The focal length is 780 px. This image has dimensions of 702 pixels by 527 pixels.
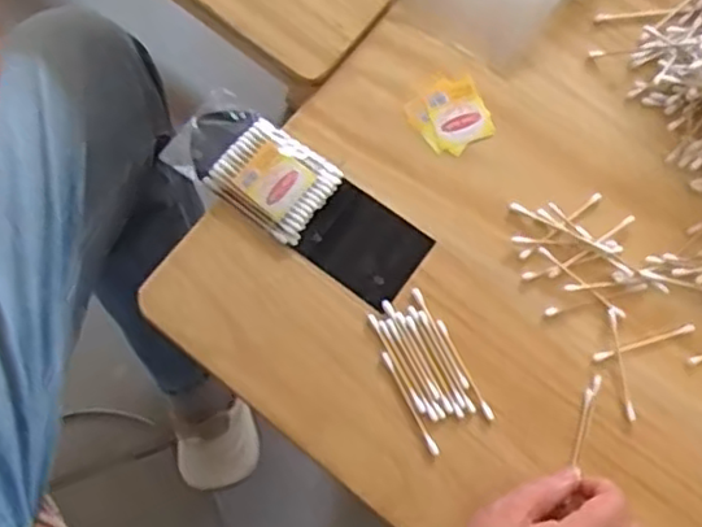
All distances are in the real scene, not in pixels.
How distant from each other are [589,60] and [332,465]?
327 millimetres

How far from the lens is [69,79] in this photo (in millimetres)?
559

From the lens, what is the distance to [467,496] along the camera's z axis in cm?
49.4

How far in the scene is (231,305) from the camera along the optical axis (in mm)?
518

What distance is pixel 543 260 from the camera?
1.699 feet

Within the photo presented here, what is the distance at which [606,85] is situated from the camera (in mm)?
539

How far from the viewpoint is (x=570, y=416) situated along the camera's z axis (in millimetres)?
504

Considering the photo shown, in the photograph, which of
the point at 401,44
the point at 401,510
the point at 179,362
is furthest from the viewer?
the point at 179,362

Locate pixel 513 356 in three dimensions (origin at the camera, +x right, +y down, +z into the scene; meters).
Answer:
(0.105, 0.060, 0.511)

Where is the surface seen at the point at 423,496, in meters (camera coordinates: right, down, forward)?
(0.045, 0.142, 0.492)

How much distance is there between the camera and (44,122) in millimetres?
531

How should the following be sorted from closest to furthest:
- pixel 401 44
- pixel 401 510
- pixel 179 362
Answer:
pixel 401 510 → pixel 401 44 → pixel 179 362

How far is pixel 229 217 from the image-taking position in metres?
0.523

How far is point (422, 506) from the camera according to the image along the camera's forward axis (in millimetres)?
490

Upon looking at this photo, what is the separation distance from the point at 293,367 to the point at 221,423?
35.7cm

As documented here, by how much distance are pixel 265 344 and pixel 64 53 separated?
0.267 meters

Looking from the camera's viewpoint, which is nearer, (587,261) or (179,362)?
(587,261)

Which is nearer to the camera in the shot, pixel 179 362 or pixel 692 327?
pixel 692 327

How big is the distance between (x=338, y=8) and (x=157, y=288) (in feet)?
0.762

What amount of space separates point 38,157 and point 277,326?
203 millimetres

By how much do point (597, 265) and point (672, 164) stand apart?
0.293 ft

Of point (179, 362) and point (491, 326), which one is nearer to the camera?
point (491, 326)

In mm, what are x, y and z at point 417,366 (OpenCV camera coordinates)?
(43, 66, 509)
